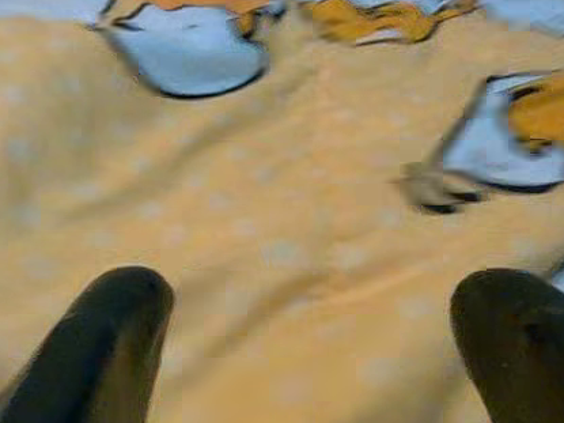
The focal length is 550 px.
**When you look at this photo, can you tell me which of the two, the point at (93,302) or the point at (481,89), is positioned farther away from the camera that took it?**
the point at (481,89)

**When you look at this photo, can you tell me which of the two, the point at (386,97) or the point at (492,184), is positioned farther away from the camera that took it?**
the point at (386,97)

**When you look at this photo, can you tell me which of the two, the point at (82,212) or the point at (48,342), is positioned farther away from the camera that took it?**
the point at (82,212)

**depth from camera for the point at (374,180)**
26.0 cm

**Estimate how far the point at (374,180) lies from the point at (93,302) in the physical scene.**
19.3 cm

